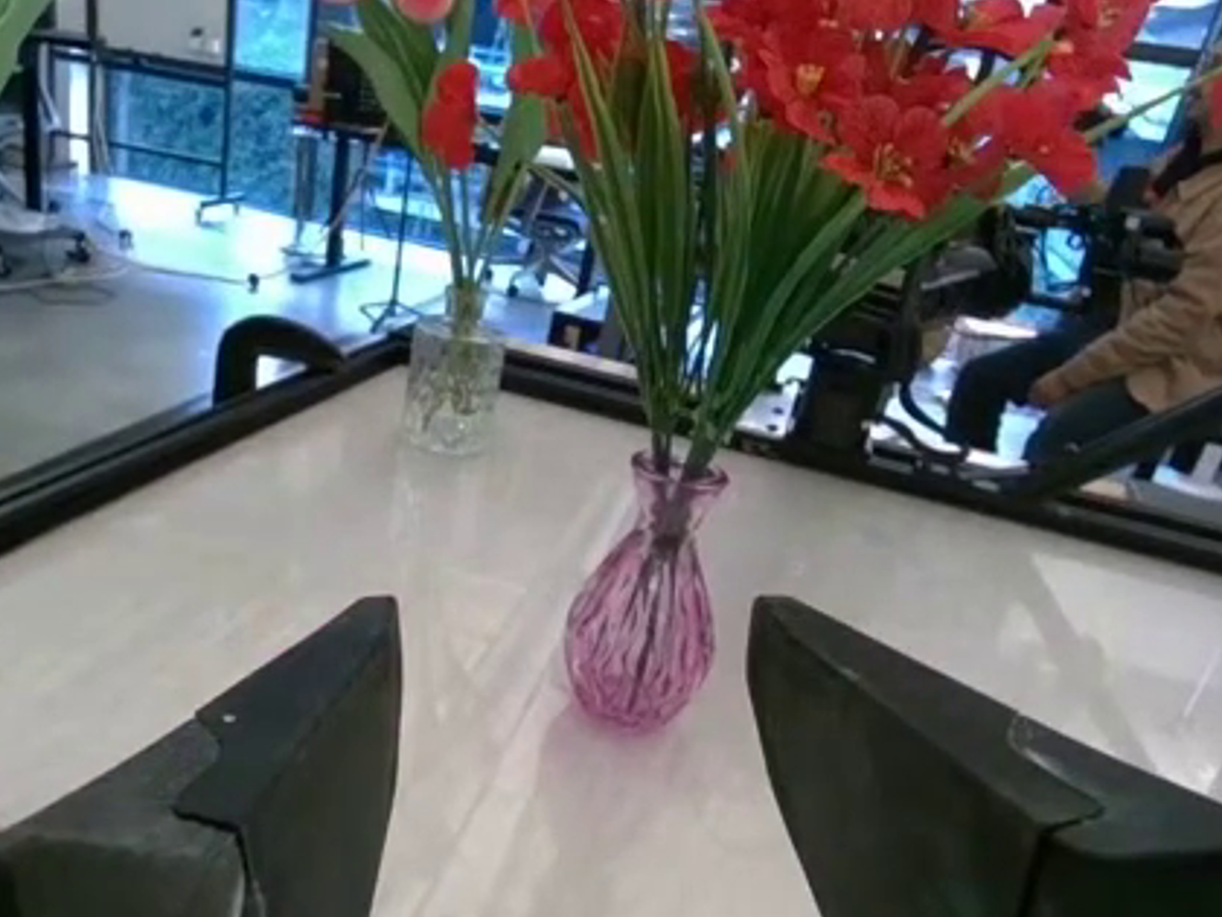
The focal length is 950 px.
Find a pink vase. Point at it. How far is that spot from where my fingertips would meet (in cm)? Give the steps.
Where the fingertips would meet: pixel (577, 645), depth ≈ 11.0 cm
Pink vase: pixel (638, 627), depth ≈ 36.3 cm
Forward = object depth - fingertip depth = 36.3 - 11.0 = 25.3 cm
Right of the fingertips ≈ 4.7 cm
Down from the fingertips ≈ 3.7 cm
Total distance = √(forward² + right² + down²) = √(25.3² + 4.7² + 3.7²) = 26.0 cm
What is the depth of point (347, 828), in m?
0.08
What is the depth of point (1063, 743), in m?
0.07
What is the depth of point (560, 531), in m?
0.56
